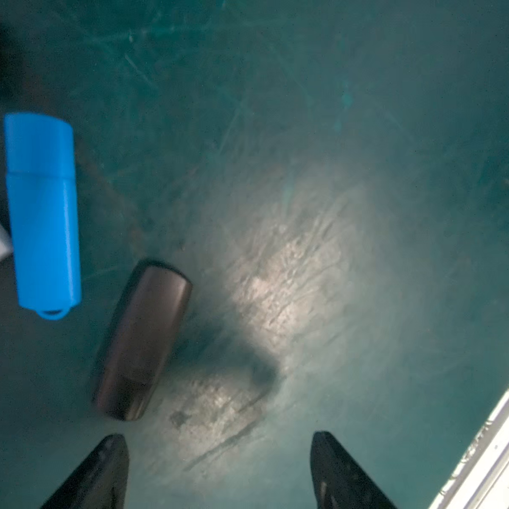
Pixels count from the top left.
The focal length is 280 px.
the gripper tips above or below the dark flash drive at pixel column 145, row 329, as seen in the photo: below
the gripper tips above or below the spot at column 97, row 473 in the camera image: above
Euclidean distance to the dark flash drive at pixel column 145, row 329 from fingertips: 4.0 centimetres
